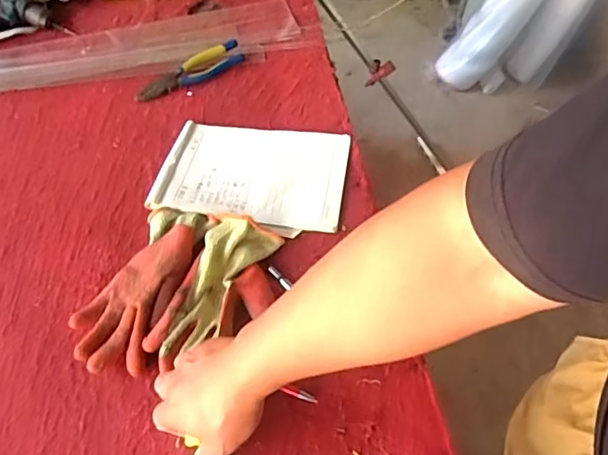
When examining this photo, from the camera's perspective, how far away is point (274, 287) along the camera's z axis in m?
0.650

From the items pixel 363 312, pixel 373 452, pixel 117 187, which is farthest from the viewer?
pixel 117 187

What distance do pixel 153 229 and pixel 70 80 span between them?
0.412m

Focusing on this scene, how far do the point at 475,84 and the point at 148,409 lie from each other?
6.481ft

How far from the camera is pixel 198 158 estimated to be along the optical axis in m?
0.787

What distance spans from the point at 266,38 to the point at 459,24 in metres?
1.657

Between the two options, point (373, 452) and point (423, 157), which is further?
point (423, 157)

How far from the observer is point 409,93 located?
220.6cm

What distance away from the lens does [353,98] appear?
2120 mm

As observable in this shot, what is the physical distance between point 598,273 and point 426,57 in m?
2.170

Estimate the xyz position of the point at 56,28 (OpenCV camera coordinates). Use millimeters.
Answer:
(-480, -387, 1015)

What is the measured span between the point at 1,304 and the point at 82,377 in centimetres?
16.7

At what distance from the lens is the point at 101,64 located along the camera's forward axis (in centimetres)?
93.6

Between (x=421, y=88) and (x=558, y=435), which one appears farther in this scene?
(x=421, y=88)

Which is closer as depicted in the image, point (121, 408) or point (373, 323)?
point (373, 323)

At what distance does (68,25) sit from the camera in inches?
40.41

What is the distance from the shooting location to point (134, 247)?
72.5 cm

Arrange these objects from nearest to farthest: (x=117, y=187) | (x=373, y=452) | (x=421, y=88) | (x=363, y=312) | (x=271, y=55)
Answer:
(x=363, y=312) < (x=373, y=452) < (x=117, y=187) < (x=271, y=55) < (x=421, y=88)

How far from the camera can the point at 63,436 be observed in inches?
22.44

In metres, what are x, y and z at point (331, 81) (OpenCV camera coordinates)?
(0.046, -0.247, 0.881)

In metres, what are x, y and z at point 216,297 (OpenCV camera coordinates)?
(-0.108, 0.086, 0.649)

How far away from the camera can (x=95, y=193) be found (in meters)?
0.776

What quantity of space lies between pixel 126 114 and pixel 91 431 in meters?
0.507
